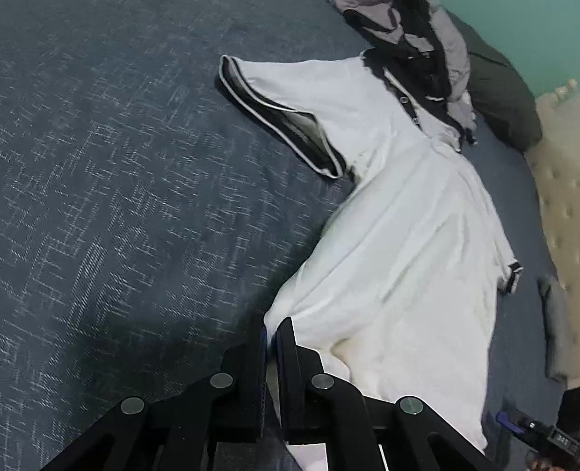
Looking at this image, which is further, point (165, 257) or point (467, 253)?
point (467, 253)

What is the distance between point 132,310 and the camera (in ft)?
0.45

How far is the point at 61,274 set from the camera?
115 mm

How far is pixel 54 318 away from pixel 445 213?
1.365 feet

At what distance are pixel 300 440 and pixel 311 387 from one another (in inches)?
0.63

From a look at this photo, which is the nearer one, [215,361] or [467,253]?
[215,361]

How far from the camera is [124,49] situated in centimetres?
18.2

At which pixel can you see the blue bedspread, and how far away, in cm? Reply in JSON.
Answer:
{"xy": [82, 162], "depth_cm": 14.0}

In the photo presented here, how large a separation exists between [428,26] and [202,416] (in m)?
0.82

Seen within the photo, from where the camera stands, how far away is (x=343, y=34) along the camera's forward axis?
44.8 cm

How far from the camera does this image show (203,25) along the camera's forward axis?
0.25 meters

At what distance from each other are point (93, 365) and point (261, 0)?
1.680 feet

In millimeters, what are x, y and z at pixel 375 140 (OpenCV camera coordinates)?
(101, -111, 313)

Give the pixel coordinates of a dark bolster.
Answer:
[496,88]

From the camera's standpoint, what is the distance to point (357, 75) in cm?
36.5

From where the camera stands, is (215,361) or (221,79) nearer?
(215,361)

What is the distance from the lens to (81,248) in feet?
0.42

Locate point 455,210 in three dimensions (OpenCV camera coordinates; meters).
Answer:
(0.243, -0.037, 0.369)

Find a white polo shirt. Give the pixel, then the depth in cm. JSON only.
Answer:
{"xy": [407, 232], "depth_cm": 26.6}

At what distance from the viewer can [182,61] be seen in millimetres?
212
